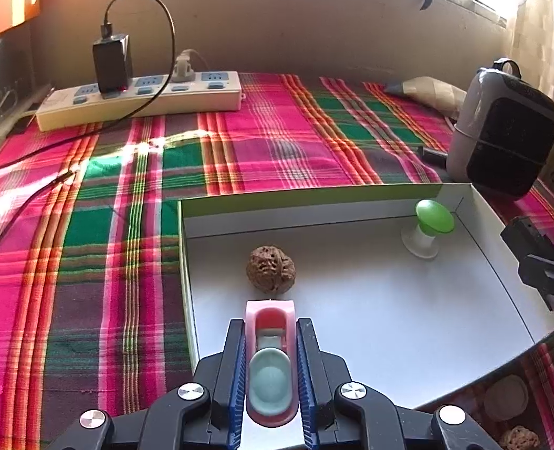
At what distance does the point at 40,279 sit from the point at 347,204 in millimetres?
222

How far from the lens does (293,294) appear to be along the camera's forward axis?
7.53 inches

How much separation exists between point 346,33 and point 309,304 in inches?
19.80

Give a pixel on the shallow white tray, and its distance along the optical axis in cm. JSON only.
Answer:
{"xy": [486, 231], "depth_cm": 23.2}

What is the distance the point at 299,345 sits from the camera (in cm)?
9.8

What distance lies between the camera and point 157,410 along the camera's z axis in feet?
0.210

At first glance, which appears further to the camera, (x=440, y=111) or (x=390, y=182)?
(x=440, y=111)

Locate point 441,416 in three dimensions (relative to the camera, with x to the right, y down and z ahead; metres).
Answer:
(0.040, 0.045, 0.060)

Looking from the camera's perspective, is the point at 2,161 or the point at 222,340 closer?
the point at 222,340

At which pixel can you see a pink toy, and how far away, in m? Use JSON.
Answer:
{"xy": [270, 362], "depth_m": 0.099}

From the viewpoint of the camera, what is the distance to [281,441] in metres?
0.131

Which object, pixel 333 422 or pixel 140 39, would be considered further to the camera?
pixel 140 39

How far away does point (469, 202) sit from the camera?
25.0 centimetres

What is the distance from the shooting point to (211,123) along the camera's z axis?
1.083 feet

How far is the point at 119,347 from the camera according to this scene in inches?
6.06

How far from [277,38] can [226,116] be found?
0.250 metres

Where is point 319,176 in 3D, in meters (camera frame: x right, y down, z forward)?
(0.037, -0.043, 0.281)

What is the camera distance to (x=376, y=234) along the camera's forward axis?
0.771ft

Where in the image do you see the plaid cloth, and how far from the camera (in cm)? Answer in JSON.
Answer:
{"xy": [69, 257], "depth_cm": 19.1}

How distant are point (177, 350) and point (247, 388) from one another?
79 millimetres
